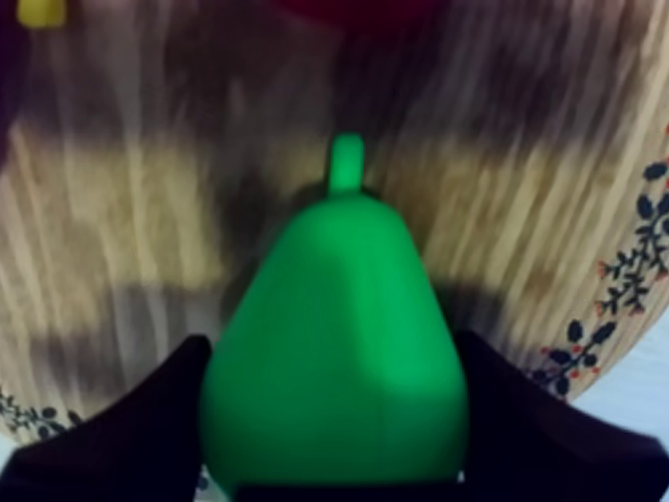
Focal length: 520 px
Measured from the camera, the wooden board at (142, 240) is 14.2 centimeters away.
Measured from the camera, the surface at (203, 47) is 11.8 centimeters away.
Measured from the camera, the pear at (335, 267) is 10.5 centimeters away.
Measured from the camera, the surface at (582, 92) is 12.2 centimeters away.
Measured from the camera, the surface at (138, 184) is 13.4 centimeters away.
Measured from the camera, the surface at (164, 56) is 11.8 centimeters away.
